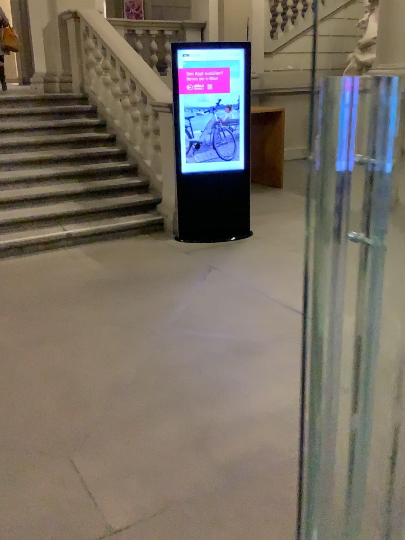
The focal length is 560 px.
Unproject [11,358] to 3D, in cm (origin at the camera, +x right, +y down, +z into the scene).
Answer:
(-110, 51, 327)

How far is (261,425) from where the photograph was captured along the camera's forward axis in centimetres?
261

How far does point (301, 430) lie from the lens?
2.51 m

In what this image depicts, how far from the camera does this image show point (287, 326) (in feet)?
11.8

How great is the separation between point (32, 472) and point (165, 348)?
1.18m

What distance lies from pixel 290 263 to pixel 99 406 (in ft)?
7.73

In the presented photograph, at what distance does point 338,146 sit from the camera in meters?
0.92

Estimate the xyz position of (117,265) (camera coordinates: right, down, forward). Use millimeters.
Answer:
(-715, -36, 4767)

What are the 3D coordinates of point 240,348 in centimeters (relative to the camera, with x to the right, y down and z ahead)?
(22, 46, 334)

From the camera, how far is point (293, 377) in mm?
2977

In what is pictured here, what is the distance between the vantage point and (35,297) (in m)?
4.15

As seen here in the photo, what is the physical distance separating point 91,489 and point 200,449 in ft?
1.58

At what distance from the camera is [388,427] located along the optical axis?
90 cm

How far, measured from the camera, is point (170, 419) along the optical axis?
2668 millimetres

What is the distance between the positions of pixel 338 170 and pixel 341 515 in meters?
1.55

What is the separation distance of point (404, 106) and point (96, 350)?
281 centimetres

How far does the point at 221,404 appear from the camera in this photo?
110 inches
